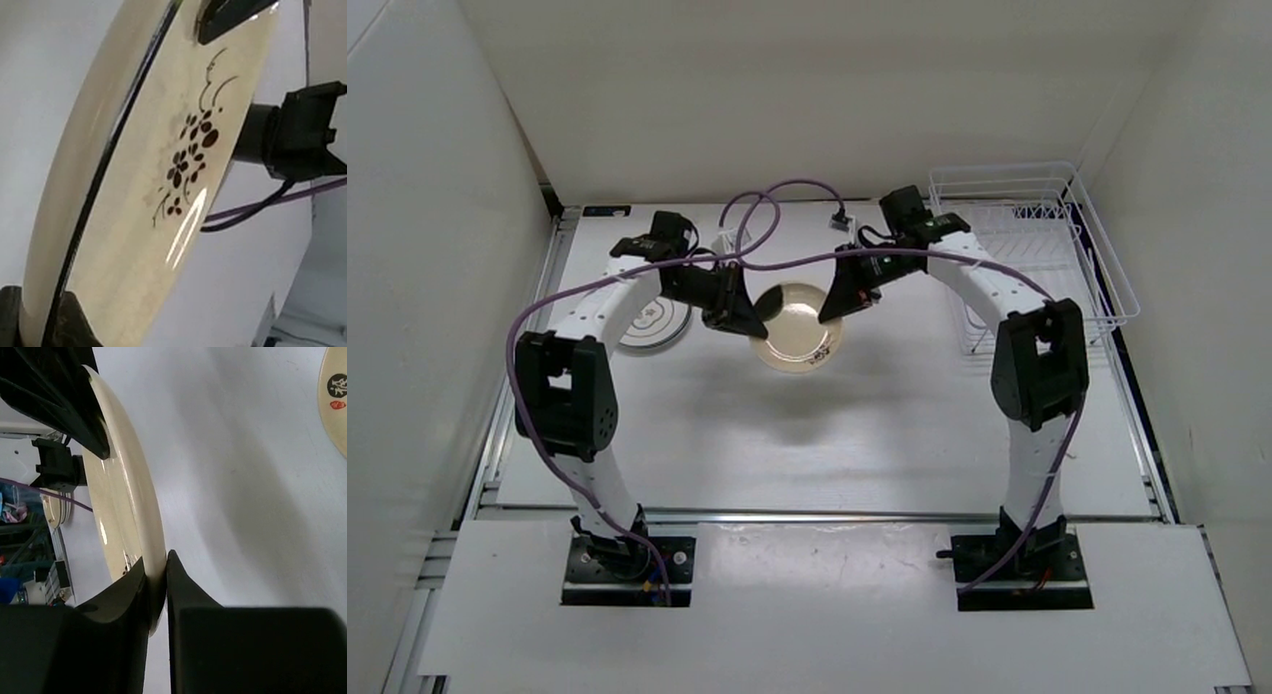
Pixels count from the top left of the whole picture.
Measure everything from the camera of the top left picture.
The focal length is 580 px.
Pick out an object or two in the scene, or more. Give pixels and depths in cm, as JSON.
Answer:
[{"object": "plate", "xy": [188, 158], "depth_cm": 21.3}]

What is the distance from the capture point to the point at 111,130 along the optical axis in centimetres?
10.4

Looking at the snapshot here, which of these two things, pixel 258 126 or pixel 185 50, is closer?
pixel 185 50

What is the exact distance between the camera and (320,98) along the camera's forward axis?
0.576m

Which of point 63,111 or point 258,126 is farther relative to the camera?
point 258,126

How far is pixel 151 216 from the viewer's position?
203 mm

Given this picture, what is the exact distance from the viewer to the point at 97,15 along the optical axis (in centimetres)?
43.0

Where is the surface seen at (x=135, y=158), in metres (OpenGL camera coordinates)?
(-0.012, 0.004, -0.184)

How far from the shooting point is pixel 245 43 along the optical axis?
0.713 feet

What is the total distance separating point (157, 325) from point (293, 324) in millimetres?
2130

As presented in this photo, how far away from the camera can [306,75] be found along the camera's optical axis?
0.941 meters

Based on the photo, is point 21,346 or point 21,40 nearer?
point 21,346

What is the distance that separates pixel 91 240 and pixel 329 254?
3.856 feet

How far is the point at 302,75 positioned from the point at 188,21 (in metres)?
0.774

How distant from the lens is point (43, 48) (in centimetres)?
37.8

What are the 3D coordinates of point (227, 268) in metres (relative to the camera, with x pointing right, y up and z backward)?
(0.070, -0.126, -0.778)

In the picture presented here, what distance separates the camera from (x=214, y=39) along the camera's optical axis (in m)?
0.182

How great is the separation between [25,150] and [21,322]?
0.277 metres
